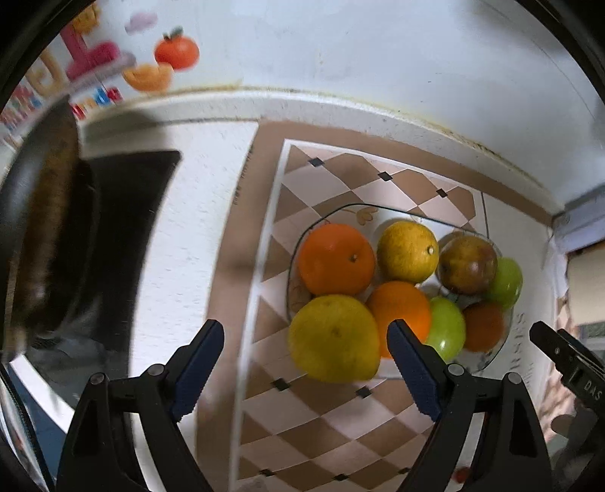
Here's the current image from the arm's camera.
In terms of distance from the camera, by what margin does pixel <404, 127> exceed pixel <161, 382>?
About 7.0 inches further away.
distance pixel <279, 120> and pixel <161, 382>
11.9 inches or so.
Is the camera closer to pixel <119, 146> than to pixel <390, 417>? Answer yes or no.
no
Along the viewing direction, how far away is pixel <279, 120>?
Approximately 10.4 inches.
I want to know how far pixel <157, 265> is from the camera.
Close to 8.5 inches.
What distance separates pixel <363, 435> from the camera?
I'd estimate 7.4 inches.
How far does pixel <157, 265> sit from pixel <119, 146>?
That's roughly 9.2 inches.
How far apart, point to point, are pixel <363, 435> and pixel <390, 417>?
Looks like 1.4 inches.
